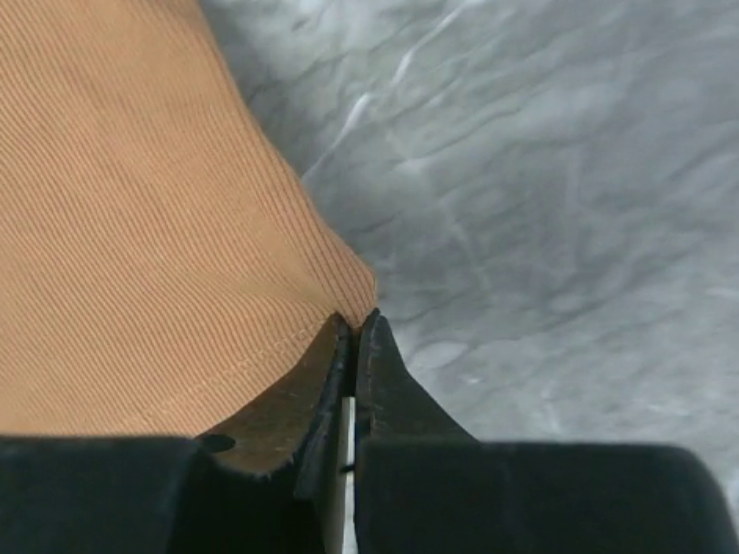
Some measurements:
From where the picture was taken, the spot at pixel (735, 424) is about 19 centimetres away.
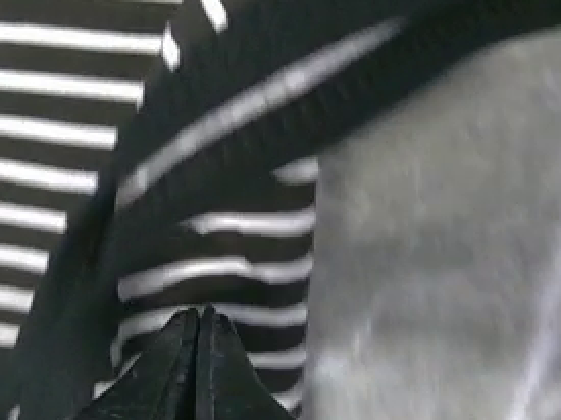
From where the picture was taken, the spot at pixel (180, 315) is about 14 centimetres away.
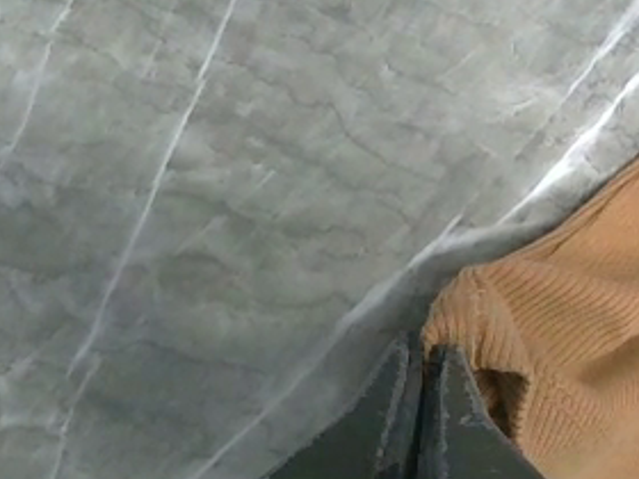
From where the picture was taken, the spot at pixel (199, 427) is about 17 centimetres away.
